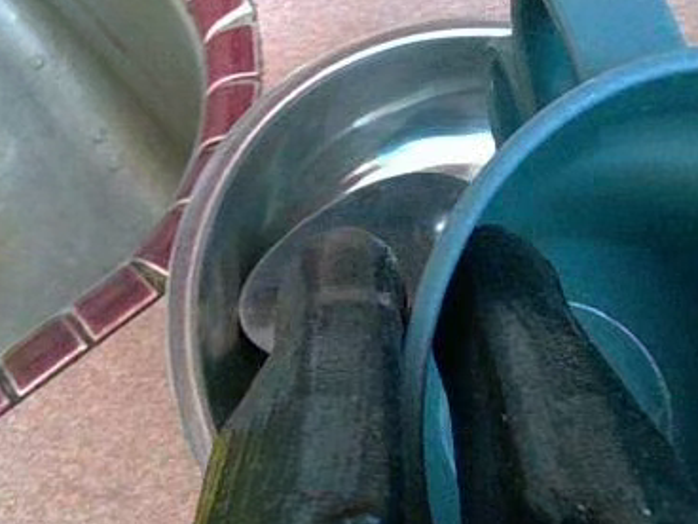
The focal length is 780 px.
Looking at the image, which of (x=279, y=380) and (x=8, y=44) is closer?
(x=279, y=380)

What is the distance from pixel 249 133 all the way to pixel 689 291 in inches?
3.76

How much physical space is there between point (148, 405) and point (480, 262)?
118 mm

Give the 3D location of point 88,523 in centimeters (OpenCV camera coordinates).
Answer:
(-5.4, 5.4, 16.3)

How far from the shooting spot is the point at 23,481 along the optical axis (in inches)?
6.50

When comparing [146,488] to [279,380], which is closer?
[279,380]

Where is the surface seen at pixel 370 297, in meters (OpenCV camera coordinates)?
(0.002, 0.003, 0.070)

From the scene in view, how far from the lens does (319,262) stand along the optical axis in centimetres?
7.6

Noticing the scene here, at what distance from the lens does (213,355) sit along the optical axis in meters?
0.150

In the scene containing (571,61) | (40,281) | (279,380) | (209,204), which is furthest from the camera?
(40,281)

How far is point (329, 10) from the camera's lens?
214mm

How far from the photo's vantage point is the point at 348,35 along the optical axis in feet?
0.693

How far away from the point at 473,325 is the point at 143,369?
12.3 cm

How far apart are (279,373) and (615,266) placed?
7.0 cm

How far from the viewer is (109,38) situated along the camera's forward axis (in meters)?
0.303

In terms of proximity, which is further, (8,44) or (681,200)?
(8,44)

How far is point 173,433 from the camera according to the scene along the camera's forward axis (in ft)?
0.561

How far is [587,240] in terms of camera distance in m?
0.111

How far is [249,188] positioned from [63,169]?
0.712ft

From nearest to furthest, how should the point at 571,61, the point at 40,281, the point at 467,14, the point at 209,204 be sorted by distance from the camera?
the point at 571,61 → the point at 209,204 → the point at 467,14 → the point at 40,281

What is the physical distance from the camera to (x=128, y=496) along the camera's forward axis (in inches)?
6.51

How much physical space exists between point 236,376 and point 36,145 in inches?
10.29

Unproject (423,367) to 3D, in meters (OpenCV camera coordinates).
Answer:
(0.007, 0.009, 0.067)
